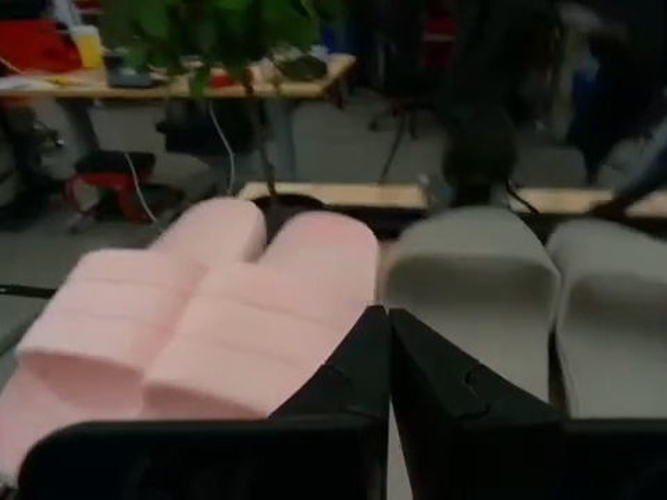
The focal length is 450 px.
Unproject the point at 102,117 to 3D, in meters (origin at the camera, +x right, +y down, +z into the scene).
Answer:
(-1.511, -0.868, 2.978)

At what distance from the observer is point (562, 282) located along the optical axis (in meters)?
0.24

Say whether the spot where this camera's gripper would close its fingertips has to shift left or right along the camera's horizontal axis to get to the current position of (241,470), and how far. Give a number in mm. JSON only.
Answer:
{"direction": "left", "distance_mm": 21}

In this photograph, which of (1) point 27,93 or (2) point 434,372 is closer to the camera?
(2) point 434,372

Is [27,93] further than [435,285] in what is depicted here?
Yes

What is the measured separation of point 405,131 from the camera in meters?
3.80

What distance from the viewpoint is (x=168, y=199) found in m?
2.85

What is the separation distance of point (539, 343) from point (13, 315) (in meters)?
2.40

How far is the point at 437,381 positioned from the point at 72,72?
114.36 inches

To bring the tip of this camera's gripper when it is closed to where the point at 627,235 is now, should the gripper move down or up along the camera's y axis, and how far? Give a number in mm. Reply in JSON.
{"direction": "up", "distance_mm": 29}

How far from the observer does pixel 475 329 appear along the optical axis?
0.25 m

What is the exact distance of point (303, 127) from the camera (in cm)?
398.9

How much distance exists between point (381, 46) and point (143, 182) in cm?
263.5

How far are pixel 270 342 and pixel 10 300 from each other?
96.64 inches

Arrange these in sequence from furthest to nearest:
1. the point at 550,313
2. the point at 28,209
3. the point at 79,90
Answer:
1. the point at 28,209
2. the point at 79,90
3. the point at 550,313

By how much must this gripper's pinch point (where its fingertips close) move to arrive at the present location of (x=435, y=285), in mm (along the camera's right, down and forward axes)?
(45, 0, 147)

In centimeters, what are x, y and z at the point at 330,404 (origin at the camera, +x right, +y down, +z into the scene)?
(0.0, 2.1, 6.1)

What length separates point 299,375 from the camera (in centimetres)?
19.3

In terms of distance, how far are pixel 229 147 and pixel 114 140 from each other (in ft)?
3.17

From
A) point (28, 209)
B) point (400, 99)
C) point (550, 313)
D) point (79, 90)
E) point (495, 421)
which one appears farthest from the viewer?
point (400, 99)

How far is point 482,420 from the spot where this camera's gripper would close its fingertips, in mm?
54

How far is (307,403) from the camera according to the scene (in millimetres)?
62

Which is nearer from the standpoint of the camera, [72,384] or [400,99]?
[72,384]

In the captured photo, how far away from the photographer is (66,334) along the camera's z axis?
0.23 m

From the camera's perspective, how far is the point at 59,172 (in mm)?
3044

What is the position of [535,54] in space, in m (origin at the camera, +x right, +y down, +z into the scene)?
(0.143, -0.138, 0.313)

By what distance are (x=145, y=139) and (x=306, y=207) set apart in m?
2.94
